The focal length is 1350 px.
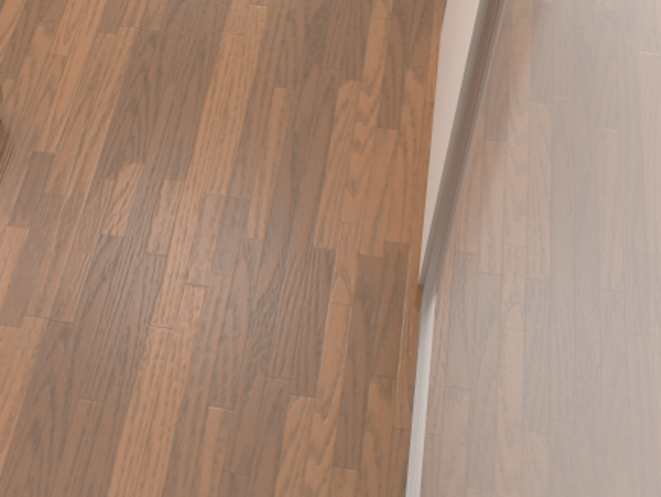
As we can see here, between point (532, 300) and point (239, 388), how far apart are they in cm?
120

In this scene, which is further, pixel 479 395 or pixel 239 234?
pixel 239 234

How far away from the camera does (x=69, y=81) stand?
9.09 feet

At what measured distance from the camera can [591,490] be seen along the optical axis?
32.8 inches

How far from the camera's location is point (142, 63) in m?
2.82

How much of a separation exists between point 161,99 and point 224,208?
1.07 ft

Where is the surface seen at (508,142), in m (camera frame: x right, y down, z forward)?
(0.20, -0.12, 1.54)

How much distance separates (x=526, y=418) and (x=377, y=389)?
1.22 m

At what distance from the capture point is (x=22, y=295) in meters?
2.40

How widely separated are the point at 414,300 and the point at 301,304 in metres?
0.20

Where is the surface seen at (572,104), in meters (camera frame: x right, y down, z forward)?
(0.19, -0.12, 1.12)

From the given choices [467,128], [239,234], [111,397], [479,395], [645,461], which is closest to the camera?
[645,461]

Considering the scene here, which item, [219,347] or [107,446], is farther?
[219,347]

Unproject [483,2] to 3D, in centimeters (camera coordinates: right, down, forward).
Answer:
(22, -36, 199)

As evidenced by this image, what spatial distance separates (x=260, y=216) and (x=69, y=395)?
0.53 meters

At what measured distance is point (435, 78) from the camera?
2.86 meters

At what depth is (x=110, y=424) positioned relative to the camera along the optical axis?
7.37 feet

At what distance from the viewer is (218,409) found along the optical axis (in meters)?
2.29

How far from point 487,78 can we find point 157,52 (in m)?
1.11

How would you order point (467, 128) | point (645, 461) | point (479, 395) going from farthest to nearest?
point (467, 128) > point (479, 395) > point (645, 461)

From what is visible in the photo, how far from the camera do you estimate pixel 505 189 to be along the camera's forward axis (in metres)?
1.50

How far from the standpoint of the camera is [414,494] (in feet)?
7.09
